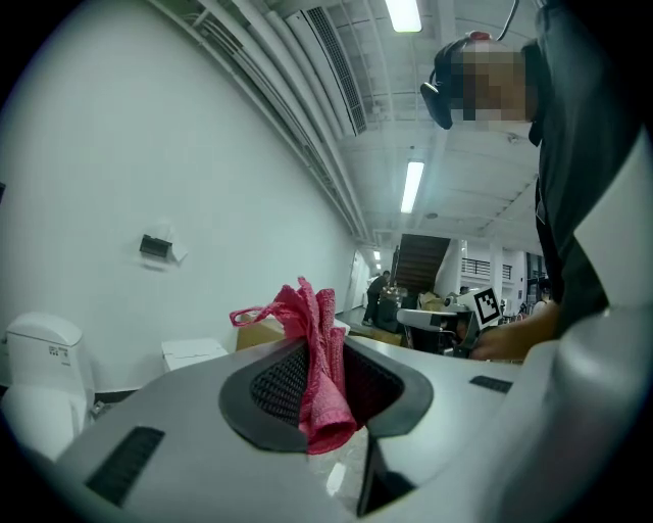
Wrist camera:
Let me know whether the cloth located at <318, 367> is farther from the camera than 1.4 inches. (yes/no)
Yes
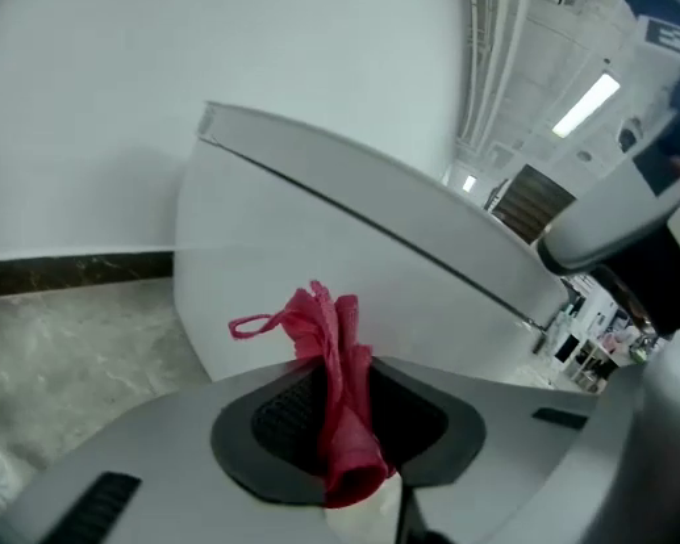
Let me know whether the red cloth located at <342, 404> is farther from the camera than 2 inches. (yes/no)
Yes
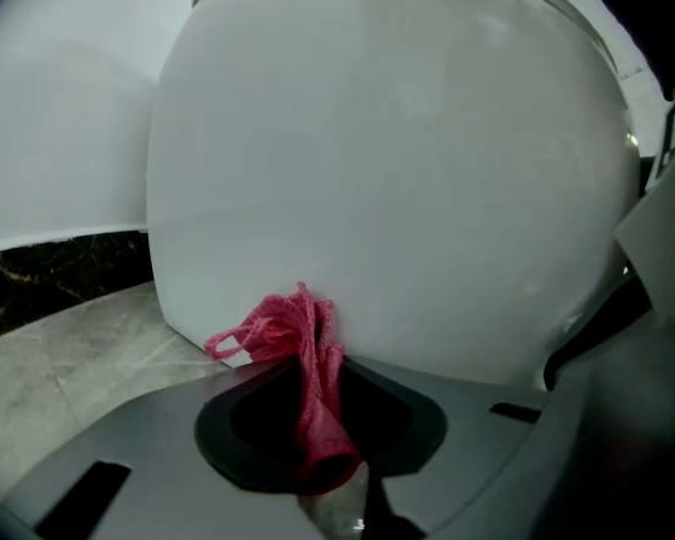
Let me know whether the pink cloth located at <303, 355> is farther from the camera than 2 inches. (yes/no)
Yes
